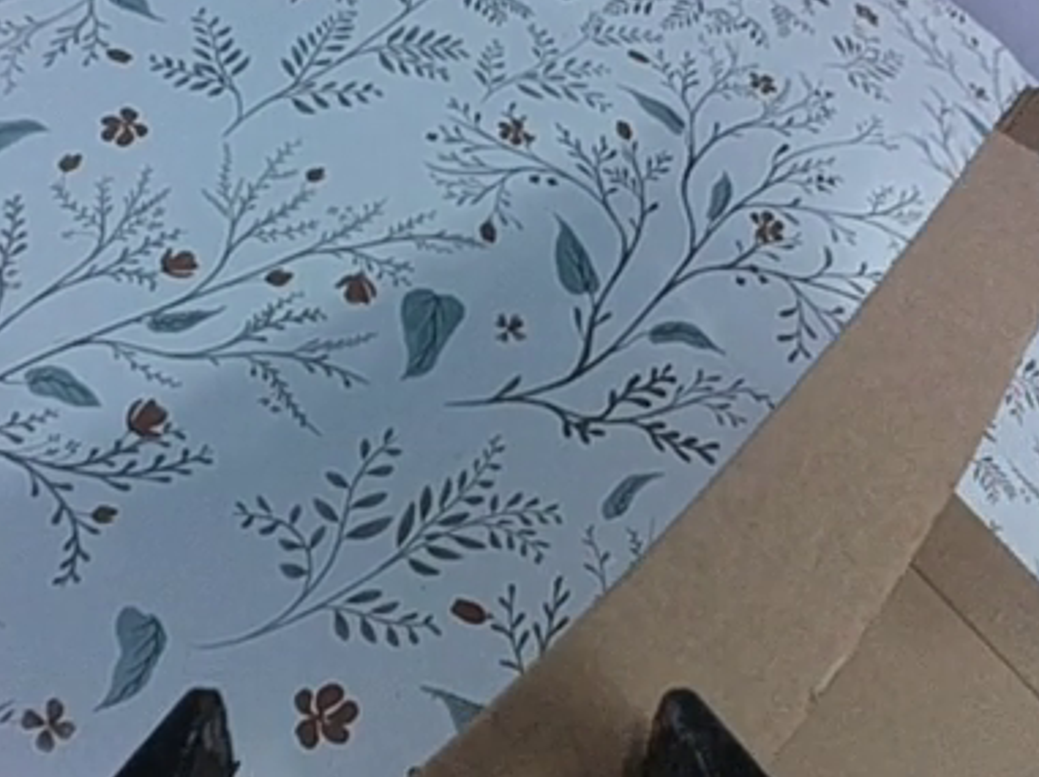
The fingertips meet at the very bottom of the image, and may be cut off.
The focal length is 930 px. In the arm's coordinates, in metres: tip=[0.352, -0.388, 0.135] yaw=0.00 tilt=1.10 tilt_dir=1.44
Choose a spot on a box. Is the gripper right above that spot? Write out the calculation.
Box: pixel (824, 595)
Where the gripper would land: (440, 742)
Offset right in the image: about 0.052 m
Offset up in the image: about 0.018 m
Image right, in the arm's axes = (cos(yaw), sin(yaw)) = (cos(0.00), sin(0.00)) = (1.000, 0.000)
Image up, in the arm's axes = (-sin(yaw), cos(yaw)) = (0.000, 1.000)
Move = offset right * image right + offset up * image up = 0.052 * (1.000, 0.000) + 0.018 * (0.000, 1.000) = (0.052, 0.018) m
New position = tip + move = (0.352, -0.388) + (0.052, 0.018) = (0.404, -0.370) m
Length of the move = sqrt(0.052^2 + 0.018^2) = 0.055 m
Lined up (within 0.02 m)? 0.055 >= 0.02, so no
